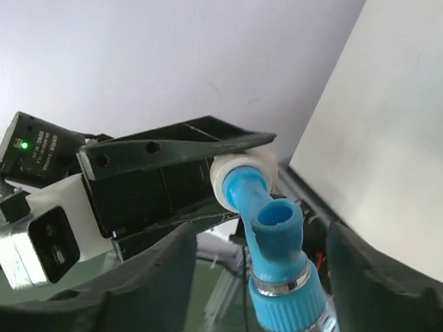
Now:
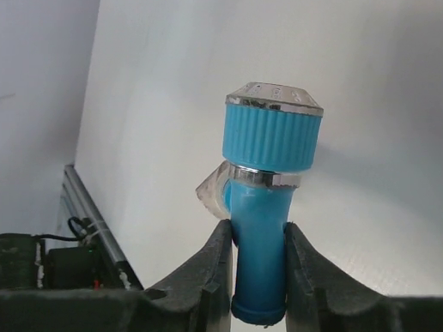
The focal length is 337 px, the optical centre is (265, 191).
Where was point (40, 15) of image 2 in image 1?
[299, 45]
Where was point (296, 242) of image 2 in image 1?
on the gripper
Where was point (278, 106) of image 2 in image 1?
out of view
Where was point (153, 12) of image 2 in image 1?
[431, 38]
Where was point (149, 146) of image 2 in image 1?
[413, 143]
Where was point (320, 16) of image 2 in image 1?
out of view
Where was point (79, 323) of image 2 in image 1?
on the gripper
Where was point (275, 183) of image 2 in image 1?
out of view
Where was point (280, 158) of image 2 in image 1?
out of view
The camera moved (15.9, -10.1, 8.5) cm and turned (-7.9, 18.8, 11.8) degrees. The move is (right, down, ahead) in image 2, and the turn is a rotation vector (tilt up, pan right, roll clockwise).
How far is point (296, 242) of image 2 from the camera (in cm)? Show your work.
Match in image 1: it moves with the camera, so can't triangulate
Estimated depth ≈ 11.5 cm
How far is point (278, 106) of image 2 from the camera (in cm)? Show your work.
Match in image 1: out of view, so can't triangulate
Estimated depth ≈ 11.3 cm
